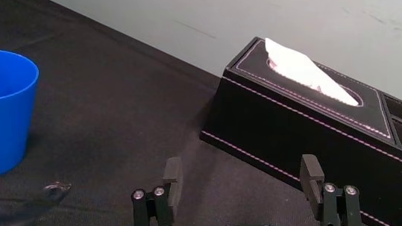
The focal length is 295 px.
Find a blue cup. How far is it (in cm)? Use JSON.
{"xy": [4, 112], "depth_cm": 19.1}
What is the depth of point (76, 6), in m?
0.841
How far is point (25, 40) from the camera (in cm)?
38.9
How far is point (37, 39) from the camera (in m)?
0.399
